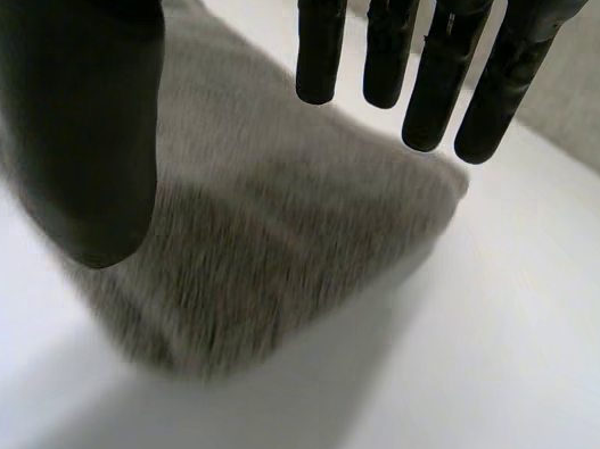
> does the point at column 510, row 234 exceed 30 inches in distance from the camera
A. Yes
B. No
B
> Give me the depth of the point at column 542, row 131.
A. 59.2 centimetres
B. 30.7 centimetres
A
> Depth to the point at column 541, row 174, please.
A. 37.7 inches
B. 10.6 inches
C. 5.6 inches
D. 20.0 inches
D
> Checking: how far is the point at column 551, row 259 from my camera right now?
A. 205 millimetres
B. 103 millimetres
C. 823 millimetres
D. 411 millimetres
D
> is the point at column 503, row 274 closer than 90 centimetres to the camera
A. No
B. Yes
B
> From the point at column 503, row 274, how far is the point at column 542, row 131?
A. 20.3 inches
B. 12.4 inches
B
